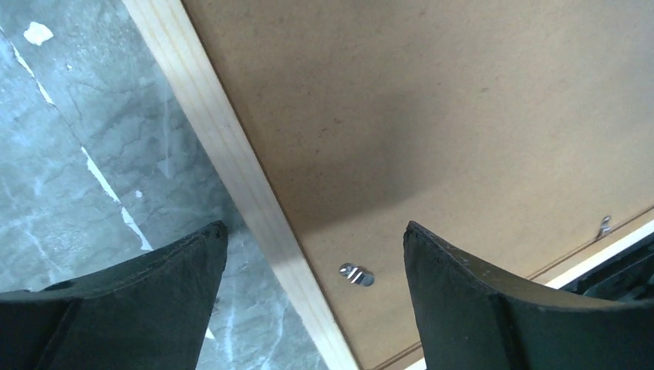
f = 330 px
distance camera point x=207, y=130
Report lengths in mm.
Depth: 122 mm.
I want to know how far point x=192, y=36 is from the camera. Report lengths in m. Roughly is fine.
About 0.11 m from the camera.
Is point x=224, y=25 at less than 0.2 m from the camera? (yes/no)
Yes.
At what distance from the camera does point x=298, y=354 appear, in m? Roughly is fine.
Estimated at 0.20 m.
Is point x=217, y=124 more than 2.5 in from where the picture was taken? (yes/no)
Yes.
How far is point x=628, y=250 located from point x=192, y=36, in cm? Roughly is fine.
Approximately 36 cm.
